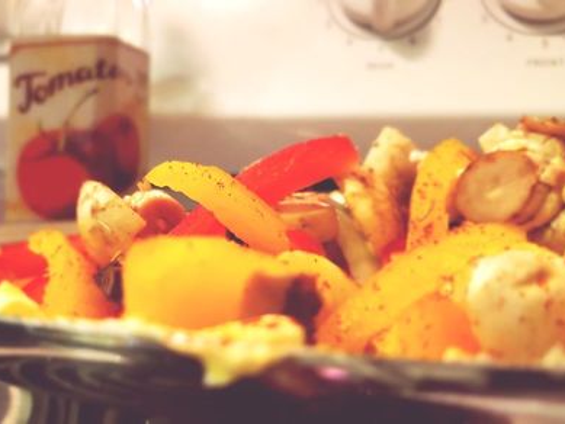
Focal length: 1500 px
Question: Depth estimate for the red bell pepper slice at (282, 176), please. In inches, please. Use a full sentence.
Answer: Seen from the camera, the red bell pepper slice at (282, 176) lies at a depth of 20.4 in.

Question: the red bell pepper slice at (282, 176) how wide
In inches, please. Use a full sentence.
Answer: Width-wise, the red bell pepper slice at (282, 176) comes in at 0.6 in.

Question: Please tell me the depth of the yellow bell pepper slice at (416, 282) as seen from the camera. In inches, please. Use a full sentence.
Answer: Along the camera's viewing axis, the yellow bell pepper slice at (416, 282) is 17.9 in out.

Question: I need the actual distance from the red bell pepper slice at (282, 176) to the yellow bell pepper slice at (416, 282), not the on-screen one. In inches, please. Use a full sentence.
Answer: The vector from the red bell pepper slice at (282, 176) to the yellow bell pepper slice at (416, 282) has a length of 3.2 in.

